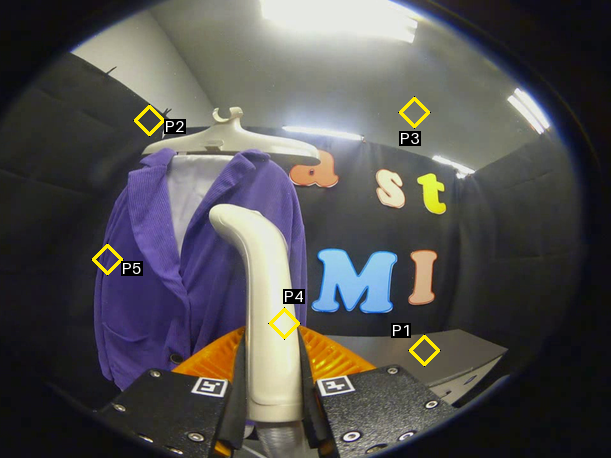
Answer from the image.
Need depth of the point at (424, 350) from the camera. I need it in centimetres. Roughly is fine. 39 cm
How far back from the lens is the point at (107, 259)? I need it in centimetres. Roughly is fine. 23 cm
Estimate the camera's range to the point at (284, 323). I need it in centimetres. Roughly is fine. 10 cm
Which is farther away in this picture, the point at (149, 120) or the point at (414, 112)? the point at (414, 112)
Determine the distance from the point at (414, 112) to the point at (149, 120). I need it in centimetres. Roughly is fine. 252 cm
